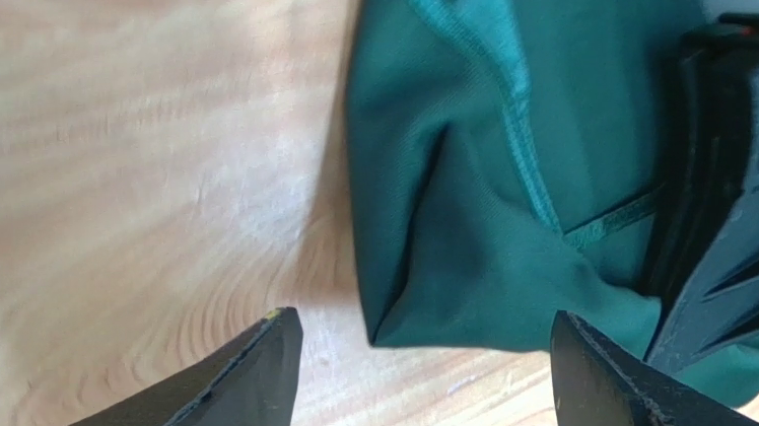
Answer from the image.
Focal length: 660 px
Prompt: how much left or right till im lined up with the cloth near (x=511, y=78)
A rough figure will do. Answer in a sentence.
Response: The left-right offset of the cloth near (x=511, y=78) with respect to the end effector is 1 in right.

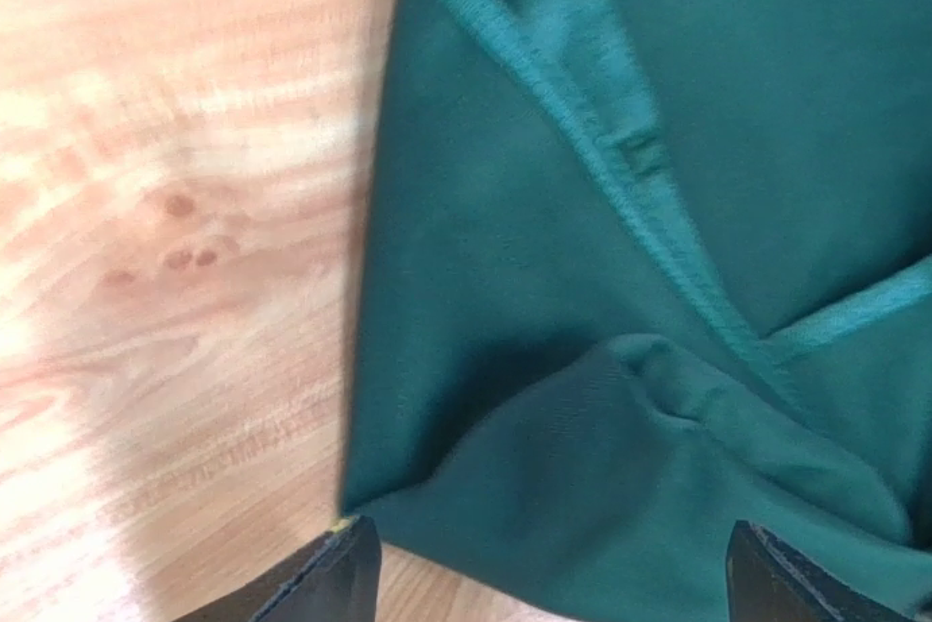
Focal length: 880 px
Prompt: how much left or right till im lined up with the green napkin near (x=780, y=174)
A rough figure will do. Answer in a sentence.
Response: The left-right offset of the green napkin near (x=780, y=174) with respect to the end effector is 2 in right.

